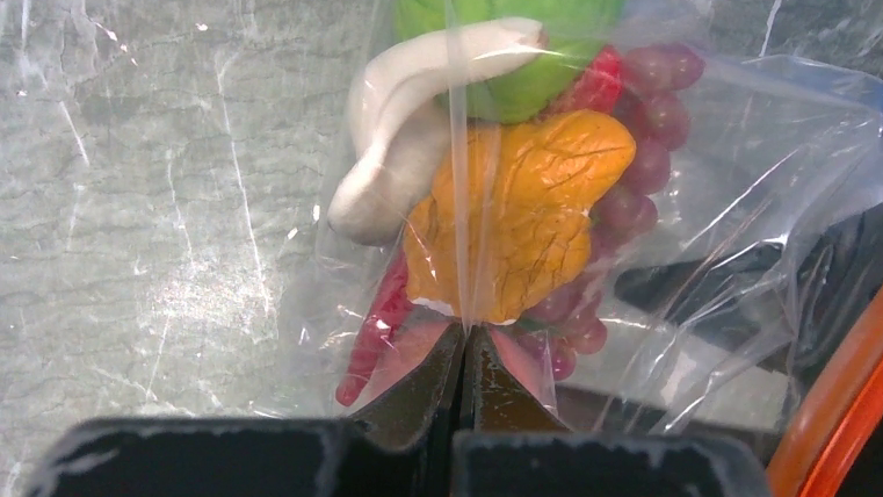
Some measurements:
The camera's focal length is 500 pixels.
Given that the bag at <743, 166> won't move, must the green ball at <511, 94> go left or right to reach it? right
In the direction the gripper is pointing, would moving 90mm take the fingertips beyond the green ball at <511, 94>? yes
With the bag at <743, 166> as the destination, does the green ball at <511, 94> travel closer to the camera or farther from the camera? farther
